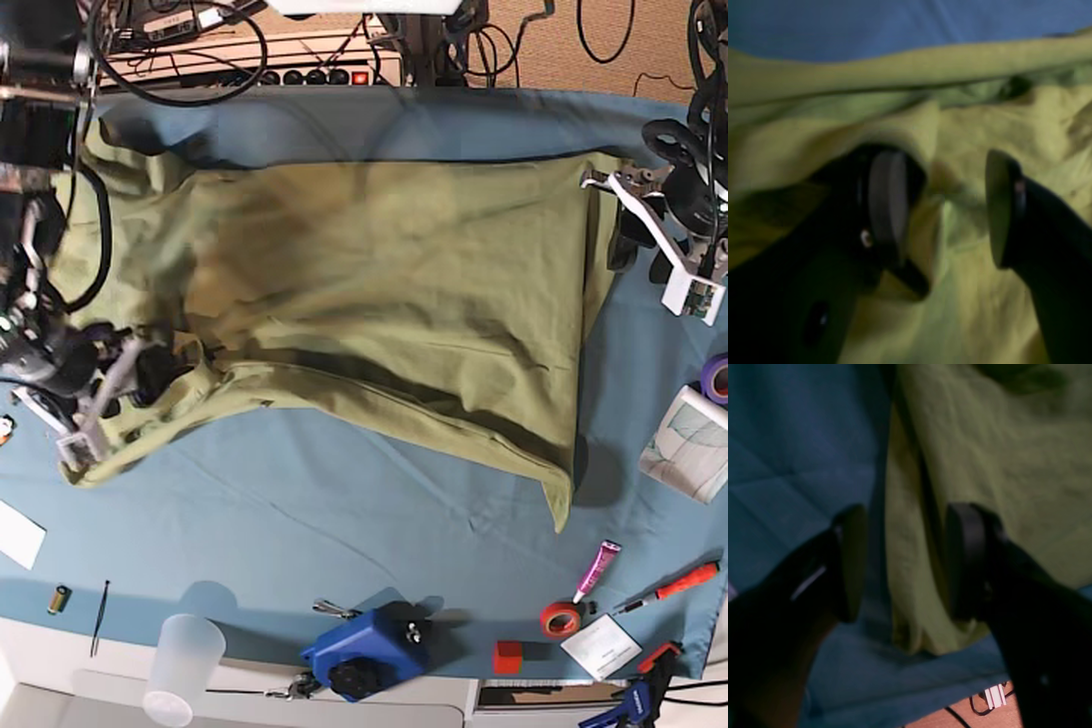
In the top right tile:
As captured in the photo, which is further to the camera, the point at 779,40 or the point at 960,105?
the point at 779,40

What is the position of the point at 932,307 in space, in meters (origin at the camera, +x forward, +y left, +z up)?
(0.153, -0.013, -0.070)

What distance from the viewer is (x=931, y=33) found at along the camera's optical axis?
0.169 m

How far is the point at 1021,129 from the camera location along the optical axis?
13.2 centimetres

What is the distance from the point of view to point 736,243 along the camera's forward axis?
14.3cm

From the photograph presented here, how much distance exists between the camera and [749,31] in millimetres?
174

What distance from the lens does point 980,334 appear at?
15.1cm

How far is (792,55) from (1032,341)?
215 mm

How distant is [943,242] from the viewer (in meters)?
0.147

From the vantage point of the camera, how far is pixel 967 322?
15.2cm

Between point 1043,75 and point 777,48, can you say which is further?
point 777,48

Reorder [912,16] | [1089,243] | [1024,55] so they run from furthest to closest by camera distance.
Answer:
[912,16] → [1024,55] → [1089,243]

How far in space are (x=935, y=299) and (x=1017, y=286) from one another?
47 millimetres

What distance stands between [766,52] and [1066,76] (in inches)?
6.78

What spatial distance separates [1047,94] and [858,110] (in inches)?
3.84

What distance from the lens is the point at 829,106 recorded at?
0.143 m

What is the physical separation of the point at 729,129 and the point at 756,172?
0.098 ft

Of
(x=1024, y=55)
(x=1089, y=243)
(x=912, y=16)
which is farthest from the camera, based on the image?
(x=912, y=16)

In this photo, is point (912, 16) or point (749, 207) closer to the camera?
point (749, 207)

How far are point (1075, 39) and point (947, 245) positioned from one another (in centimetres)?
12.8

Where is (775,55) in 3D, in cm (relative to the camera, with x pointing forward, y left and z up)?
(17.2, 7.7, 7.4)

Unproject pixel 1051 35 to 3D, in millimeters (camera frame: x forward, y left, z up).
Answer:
(163, -88, 92)

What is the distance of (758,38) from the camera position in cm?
17.3
